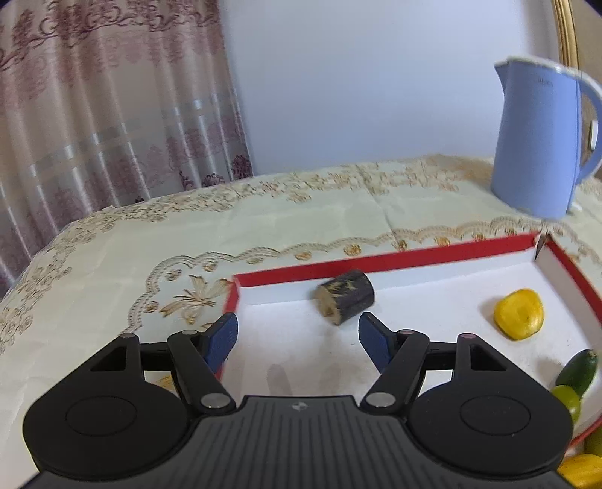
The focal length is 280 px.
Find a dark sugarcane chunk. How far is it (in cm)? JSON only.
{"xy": [341, 298], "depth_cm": 19.9}
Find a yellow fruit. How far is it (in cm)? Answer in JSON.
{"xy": [519, 313], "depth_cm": 16.5}
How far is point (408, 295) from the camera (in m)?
0.228
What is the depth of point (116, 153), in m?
0.714
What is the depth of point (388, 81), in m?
0.855
